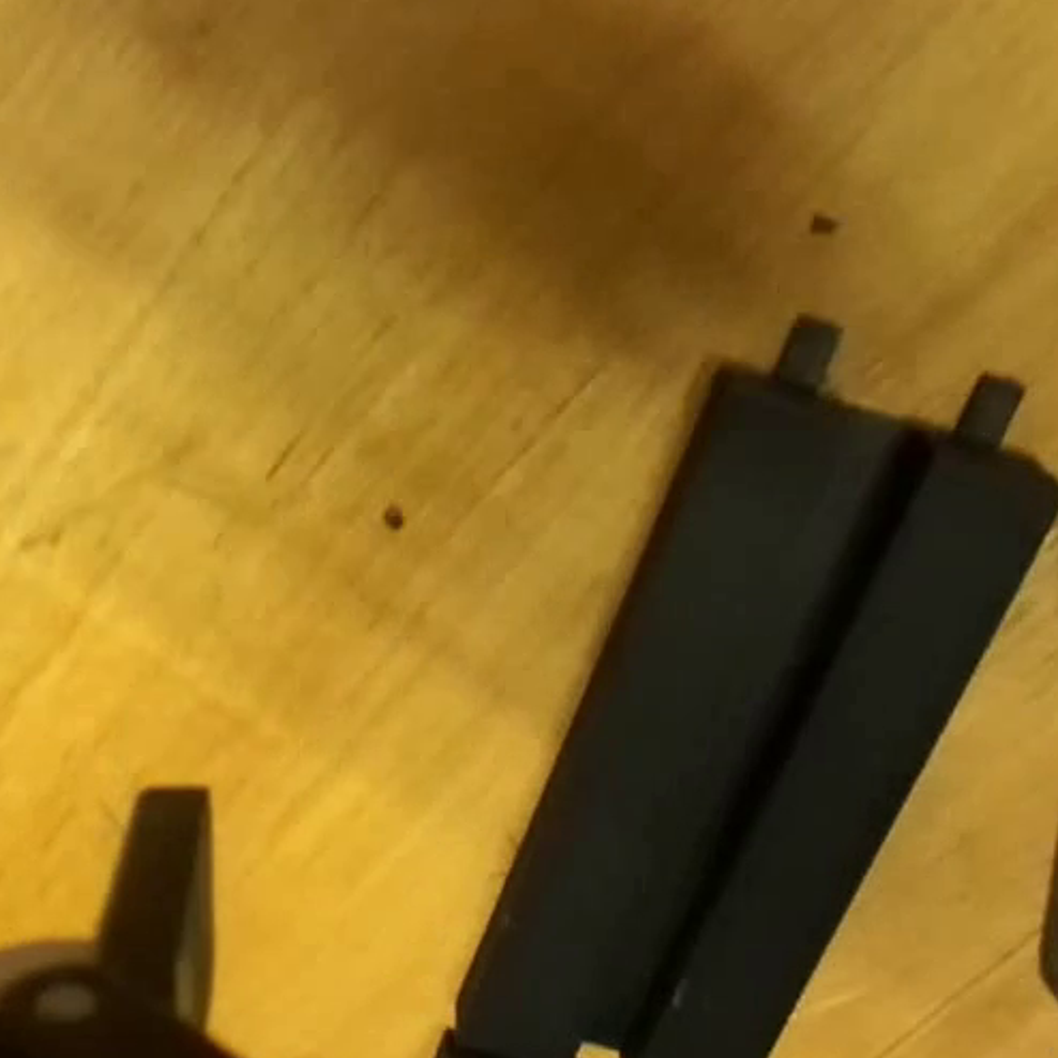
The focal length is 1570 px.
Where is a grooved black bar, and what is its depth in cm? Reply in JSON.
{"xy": [977, 519], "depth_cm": 28.5}
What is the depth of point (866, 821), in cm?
30.9
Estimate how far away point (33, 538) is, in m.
0.306
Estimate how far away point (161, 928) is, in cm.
12.7
